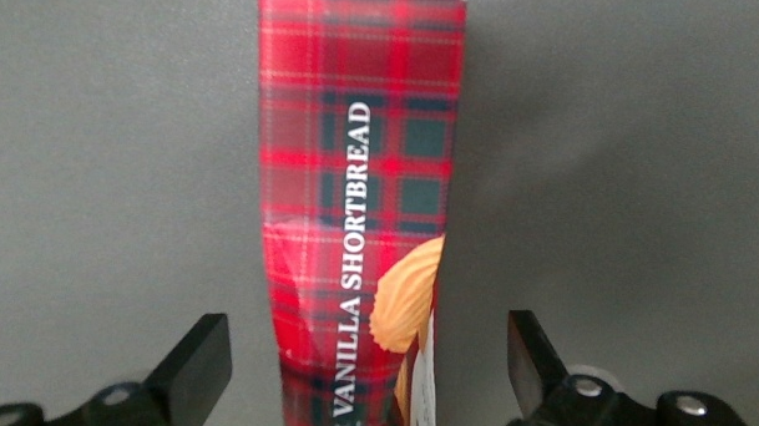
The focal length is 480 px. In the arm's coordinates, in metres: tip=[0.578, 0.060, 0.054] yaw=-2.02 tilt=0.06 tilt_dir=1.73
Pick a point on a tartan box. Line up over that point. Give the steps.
Tartan box: pixel (360, 229)
Going straight down, the gripper lands at: (365, 315)
Error right in the picture ≈ 0.006 m
Error up in the picture ≈ 0.050 m
Picture right, in the arm's axes = (cos(yaw), sin(yaw)) = (cos(-2.02), sin(-2.02)) = (-0.434, -0.901)
Picture up, in the arm's axes = (-sin(yaw), cos(yaw)) = (0.901, -0.434)
Move = error right · picture right + error up · picture up = 0.006 · (-0.434, -0.901) + 0.050 · (0.901, -0.434) = (0.042, -0.027) m
Goal = tip + move = (0.578, 0.060) + (0.042, -0.027) = (0.620, 0.033) m
Distance to move = √(0.042² + (-0.027)²) = 0.050 m
Lined up to begin with (within 0.02 m)? 0.050 ≥ 0.02, so no
